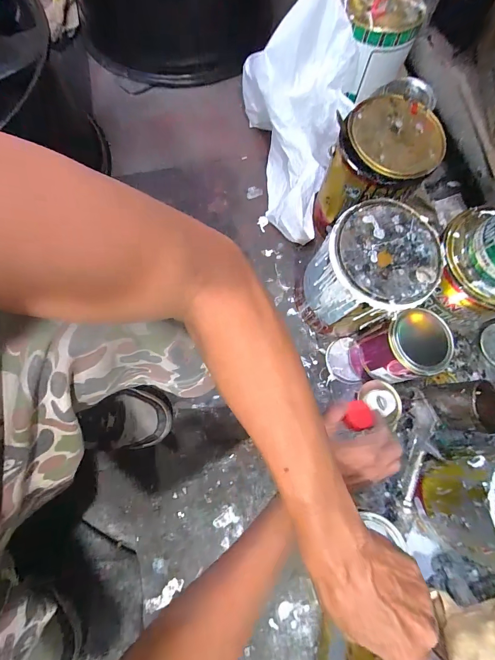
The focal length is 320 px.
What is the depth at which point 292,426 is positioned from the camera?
21.9cm

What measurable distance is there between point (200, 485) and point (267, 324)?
43.4cm

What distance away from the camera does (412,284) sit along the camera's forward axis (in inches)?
16.97

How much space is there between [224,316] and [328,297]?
32.1cm

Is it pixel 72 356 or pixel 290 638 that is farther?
pixel 290 638

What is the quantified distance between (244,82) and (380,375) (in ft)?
2.008

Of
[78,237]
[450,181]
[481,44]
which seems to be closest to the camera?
[78,237]

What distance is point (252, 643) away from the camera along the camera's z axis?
48.0cm

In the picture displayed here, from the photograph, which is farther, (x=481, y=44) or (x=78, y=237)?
(x=481, y=44)

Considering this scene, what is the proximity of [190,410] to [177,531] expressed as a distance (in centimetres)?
19.4

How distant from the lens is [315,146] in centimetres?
64.7

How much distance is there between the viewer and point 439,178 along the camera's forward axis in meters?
0.715

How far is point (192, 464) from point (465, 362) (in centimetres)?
56.3

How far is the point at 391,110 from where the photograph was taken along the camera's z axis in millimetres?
505

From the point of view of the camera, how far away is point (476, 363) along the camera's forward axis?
63.5 centimetres

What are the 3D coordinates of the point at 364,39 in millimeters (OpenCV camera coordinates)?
(222, -554, 602)

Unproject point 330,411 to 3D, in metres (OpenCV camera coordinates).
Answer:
(0.112, 0.110, 0.426)

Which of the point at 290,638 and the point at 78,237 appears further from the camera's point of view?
the point at 290,638

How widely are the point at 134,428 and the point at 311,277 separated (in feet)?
1.222

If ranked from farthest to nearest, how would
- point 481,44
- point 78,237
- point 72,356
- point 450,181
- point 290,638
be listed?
point 450,181 → point 481,44 → point 290,638 → point 72,356 → point 78,237

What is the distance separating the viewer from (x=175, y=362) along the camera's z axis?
256 millimetres

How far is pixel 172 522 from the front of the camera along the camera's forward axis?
0.522m

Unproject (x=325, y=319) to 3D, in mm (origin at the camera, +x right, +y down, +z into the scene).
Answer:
(136, -18, 553)
